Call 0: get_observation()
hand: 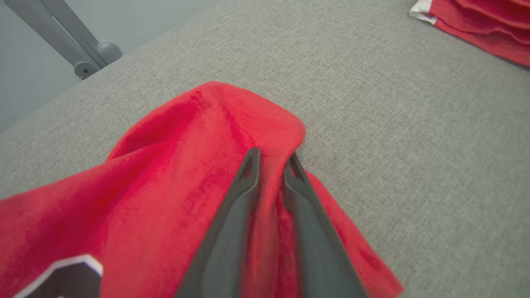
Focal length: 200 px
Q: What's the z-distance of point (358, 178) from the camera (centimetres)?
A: 12.0 centimetres
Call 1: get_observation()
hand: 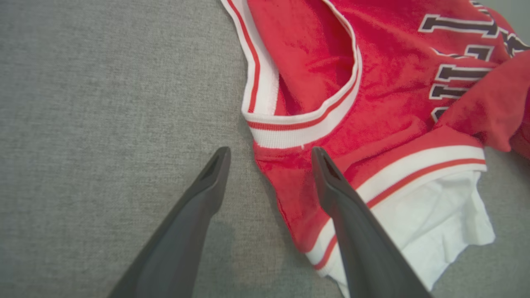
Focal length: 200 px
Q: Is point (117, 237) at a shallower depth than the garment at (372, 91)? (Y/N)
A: Y
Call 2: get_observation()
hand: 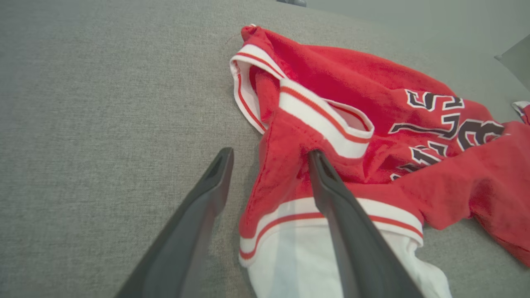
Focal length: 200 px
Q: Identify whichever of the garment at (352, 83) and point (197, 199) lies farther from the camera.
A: the garment at (352, 83)
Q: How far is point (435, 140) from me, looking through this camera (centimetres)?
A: 18.1 centimetres
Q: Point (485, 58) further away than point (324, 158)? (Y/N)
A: Y
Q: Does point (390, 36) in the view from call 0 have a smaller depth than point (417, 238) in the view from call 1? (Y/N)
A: N
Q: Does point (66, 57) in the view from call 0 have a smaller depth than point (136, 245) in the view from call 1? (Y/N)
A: N
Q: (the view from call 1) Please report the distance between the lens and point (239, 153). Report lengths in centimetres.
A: 11.5 centimetres
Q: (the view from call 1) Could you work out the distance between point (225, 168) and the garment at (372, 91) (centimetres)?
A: 11.6 centimetres
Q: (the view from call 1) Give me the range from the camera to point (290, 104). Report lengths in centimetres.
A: 12.4 centimetres
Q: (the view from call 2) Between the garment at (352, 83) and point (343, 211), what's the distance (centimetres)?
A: 12.8 centimetres
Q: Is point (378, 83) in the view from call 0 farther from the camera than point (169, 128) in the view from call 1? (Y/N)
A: Y
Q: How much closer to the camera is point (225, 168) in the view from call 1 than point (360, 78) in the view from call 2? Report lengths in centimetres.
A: 7.3 centimetres
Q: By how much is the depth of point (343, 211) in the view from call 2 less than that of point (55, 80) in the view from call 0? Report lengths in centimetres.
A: 31.5 centimetres
